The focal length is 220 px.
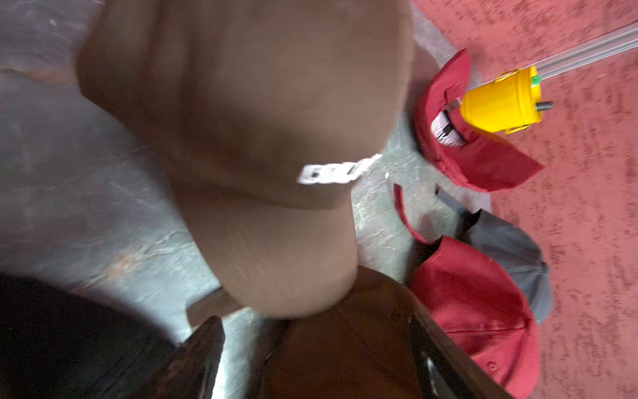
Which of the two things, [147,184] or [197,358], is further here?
[147,184]

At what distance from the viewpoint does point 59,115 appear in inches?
4.59

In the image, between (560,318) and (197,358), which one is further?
(560,318)

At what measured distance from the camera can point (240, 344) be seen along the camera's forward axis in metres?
0.166

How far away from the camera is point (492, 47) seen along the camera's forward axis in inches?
18.92

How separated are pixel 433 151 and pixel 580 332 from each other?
0.572m

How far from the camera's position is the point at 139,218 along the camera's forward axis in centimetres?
13.4

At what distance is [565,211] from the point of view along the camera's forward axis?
20.26 inches

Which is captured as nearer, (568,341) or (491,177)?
(491,177)

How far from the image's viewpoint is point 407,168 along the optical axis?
1.092ft

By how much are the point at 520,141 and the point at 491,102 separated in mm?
259

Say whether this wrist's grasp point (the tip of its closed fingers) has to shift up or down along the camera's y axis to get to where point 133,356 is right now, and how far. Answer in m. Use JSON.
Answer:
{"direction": "down", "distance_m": 0.030}

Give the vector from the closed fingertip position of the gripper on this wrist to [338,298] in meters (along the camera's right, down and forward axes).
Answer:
(0.017, 0.025, 0.086)

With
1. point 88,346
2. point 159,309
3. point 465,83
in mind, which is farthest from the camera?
point 465,83

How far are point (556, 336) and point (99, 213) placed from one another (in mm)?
835

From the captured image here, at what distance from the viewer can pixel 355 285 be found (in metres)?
0.196

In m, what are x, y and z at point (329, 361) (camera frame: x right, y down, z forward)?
(0.009, 0.101, 0.148)

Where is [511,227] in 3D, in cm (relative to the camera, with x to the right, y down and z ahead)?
(34.5, 4.9, 39.5)

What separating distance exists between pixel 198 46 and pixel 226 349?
0.567ft

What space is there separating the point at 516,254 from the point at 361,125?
441mm

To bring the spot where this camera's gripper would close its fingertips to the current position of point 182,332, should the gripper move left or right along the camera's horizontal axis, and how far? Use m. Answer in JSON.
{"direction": "left", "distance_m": 0.086}

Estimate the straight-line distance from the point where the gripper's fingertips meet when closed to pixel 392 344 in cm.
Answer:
9.3

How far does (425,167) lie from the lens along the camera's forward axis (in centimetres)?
36.9

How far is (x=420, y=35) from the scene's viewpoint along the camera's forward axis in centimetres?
38.4

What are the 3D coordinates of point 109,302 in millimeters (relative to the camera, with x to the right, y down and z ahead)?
(-115, 54, 124)

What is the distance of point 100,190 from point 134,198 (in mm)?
15

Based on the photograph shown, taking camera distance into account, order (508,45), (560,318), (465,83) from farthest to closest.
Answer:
(560,318)
(508,45)
(465,83)
